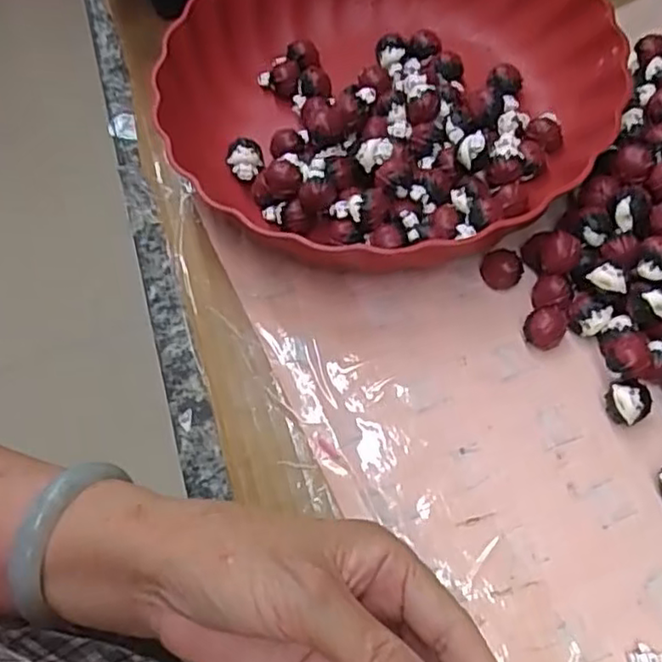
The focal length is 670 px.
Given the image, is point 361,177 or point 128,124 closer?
point 361,177

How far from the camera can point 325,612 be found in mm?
209

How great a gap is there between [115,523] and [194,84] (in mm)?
274

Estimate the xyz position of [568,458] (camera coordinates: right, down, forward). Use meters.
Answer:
(0.110, 0.059, 0.299)

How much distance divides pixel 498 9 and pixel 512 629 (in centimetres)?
37.7

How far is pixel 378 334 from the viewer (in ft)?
1.137

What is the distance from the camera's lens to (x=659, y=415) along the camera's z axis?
30.4 centimetres

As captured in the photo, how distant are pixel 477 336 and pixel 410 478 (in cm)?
8.4

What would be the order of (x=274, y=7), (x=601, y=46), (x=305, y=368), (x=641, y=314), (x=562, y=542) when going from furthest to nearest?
(x=274, y=7), (x=601, y=46), (x=305, y=368), (x=641, y=314), (x=562, y=542)

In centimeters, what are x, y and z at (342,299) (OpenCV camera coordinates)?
(0.7, -1.5, 36.3)

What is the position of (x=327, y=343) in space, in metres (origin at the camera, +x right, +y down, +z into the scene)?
(-0.001, 0.008, 0.349)

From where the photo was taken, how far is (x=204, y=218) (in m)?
0.401

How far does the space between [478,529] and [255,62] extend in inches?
12.38

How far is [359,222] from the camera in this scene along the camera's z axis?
354 mm

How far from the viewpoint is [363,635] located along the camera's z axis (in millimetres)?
207

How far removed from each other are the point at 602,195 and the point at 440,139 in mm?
96

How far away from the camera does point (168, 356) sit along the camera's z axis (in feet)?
1.194

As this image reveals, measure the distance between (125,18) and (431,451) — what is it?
0.389m

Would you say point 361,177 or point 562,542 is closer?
point 562,542

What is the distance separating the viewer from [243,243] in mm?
387

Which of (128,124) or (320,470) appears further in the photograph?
(128,124)

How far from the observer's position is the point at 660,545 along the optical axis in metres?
0.274

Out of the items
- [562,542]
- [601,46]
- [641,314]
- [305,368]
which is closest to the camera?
[562,542]
